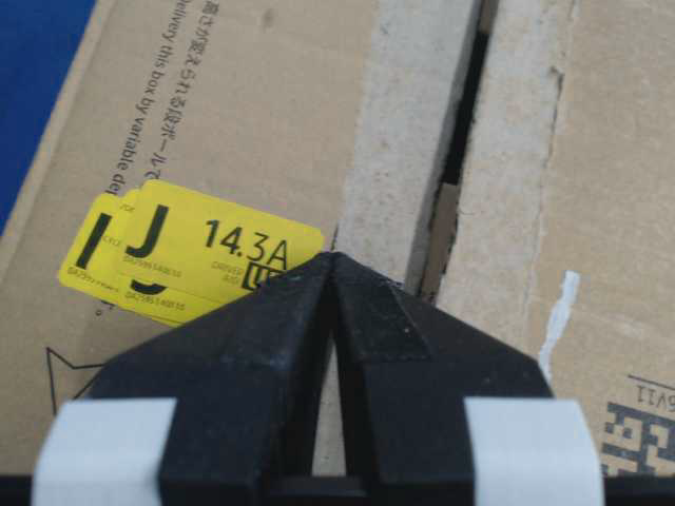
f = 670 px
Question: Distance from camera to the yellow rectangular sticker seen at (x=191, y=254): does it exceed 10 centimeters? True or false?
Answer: true

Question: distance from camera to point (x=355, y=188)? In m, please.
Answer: ~0.167 meters

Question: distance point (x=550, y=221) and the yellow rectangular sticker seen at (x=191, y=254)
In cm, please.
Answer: ~8.2 centimeters

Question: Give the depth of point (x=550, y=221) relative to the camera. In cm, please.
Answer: ~15.4 centimeters

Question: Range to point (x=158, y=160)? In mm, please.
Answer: ~156 millimeters

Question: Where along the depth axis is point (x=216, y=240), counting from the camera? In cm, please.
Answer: ~15.2 centimeters

